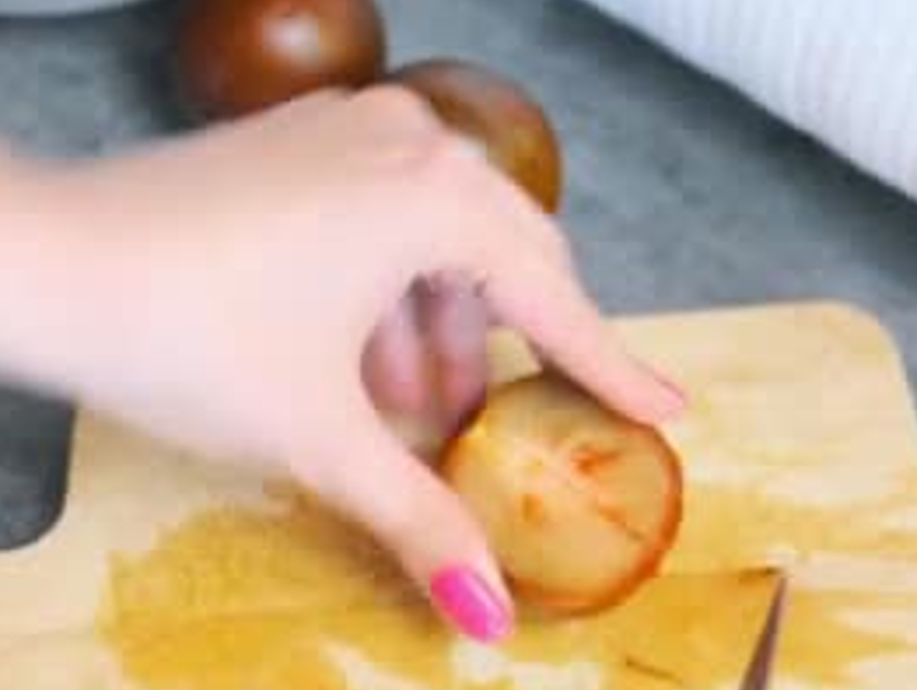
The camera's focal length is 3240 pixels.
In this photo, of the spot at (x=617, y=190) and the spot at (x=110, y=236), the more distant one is the spot at (x=617, y=190).
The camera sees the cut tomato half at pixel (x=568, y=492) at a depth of 63.9 cm.
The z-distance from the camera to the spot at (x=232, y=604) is 66.2 cm.
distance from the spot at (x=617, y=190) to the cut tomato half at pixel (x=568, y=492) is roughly 12.4 cm
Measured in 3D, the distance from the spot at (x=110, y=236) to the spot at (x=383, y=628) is 12.5 cm.
